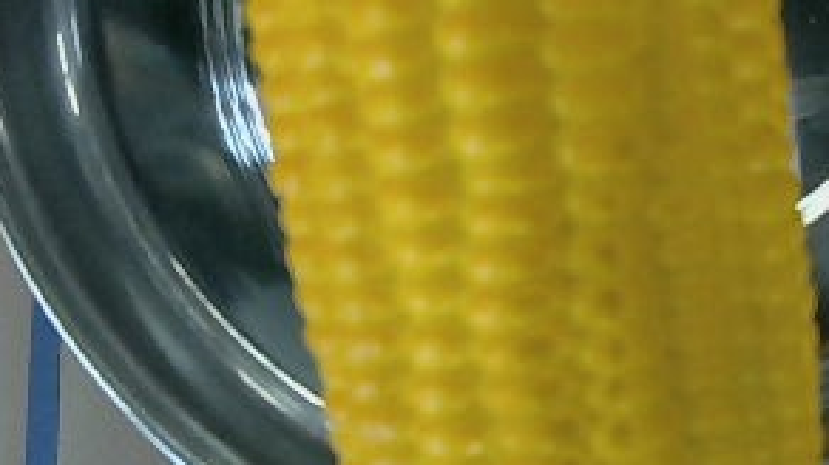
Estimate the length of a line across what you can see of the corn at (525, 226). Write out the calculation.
Actual size ≈ 4.9 cm
Edge pixels: (293, 263), (795, 184)
Size in the image = sqrt((795 - 293)^2 + (263 - 184)^2) = 508 px
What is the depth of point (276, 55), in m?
0.124
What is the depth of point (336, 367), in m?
0.127
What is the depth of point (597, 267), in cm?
11.8
